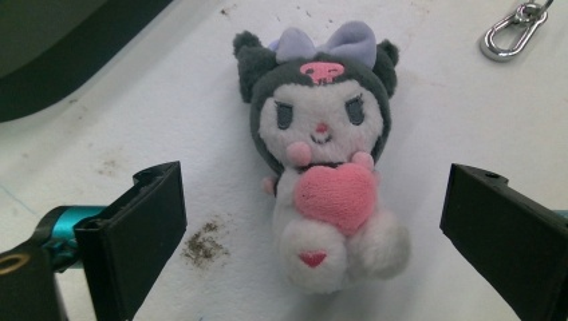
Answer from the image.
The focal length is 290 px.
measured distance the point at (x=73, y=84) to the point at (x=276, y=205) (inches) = 6.2
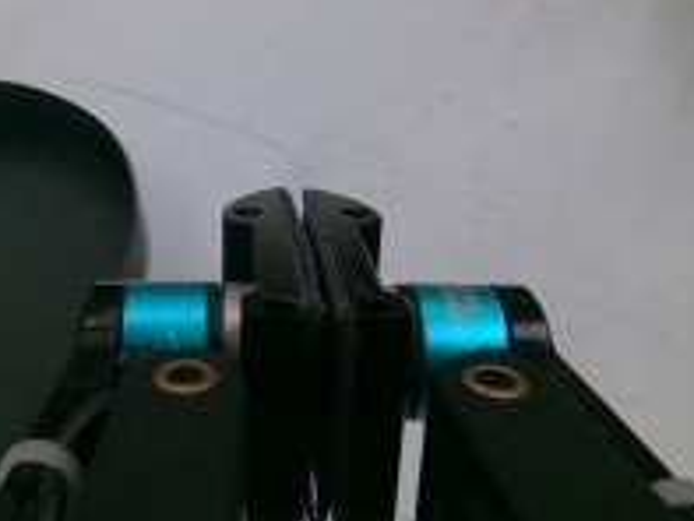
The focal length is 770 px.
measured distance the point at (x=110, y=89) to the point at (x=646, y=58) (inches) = 9.9
